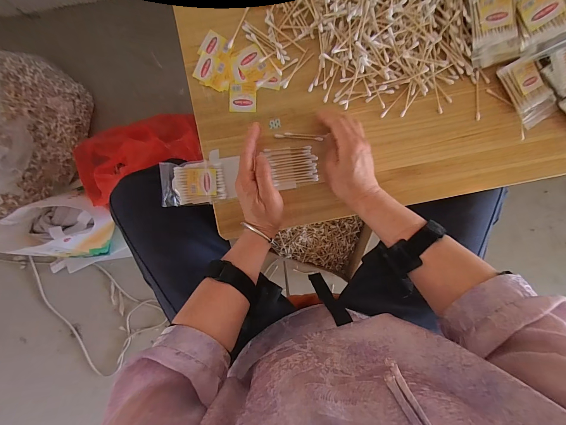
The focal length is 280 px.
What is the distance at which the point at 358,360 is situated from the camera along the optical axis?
10.08 inches

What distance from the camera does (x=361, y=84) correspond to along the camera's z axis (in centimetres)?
41.8

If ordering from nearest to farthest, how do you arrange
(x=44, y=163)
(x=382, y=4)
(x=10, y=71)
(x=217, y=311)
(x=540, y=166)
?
(x=217, y=311)
(x=382, y=4)
(x=540, y=166)
(x=10, y=71)
(x=44, y=163)

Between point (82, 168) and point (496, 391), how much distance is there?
951 millimetres

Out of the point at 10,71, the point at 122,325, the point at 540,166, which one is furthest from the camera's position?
the point at 122,325

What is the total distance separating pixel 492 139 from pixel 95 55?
3.409 feet

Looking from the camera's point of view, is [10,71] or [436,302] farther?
[10,71]

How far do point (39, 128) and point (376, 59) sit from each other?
91.0 centimetres

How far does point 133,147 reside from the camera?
69.9 centimetres

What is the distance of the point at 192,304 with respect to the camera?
0.323 metres

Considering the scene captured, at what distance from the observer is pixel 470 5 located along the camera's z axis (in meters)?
0.390

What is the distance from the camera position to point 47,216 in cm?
75.6

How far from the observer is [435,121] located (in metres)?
0.429

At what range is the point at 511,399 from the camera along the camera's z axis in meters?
0.193

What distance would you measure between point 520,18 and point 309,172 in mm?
351

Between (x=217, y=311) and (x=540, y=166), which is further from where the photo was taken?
(x=540, y=166)

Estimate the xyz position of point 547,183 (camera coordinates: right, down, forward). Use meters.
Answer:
(0.878, -0.094, 0.931)

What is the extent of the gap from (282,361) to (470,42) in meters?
0.490

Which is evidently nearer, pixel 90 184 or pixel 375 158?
pixel 375 158

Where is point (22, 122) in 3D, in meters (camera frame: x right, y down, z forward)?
(-0.718, -0.248, 0.774)

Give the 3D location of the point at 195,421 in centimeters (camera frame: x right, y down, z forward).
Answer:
(-7.6, 18.0, 24.2)

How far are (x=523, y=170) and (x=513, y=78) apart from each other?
0.451 feet

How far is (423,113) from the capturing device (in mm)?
427
